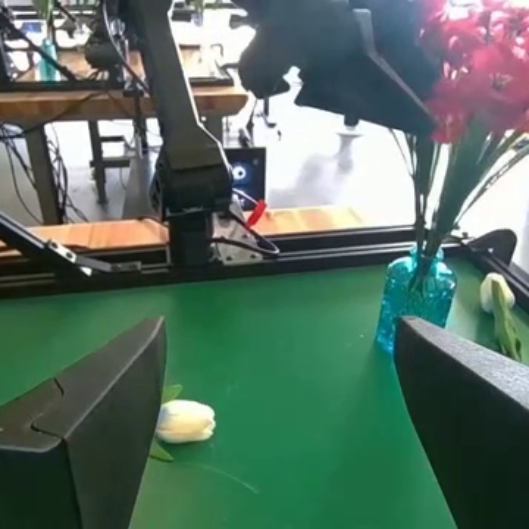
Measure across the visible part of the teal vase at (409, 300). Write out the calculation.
Physical size ≈ 6.1 cm
Edges: (383, 296), (450, 308)
Size in the image = sqrt((450 - 383)^2 + (308 - 296)^2) = 68 px
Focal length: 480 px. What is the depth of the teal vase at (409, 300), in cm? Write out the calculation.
Depth = focal length * physical size / size in the image = 480 * 6.1 / 68 = 43.1 cm
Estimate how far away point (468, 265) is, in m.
0.631
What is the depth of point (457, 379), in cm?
8.1
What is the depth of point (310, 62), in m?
0.259
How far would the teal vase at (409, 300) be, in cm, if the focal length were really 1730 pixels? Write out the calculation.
Depth = focal length * physical size / size in the image = 1730 * 6.1 / 68 = 155.2 cm
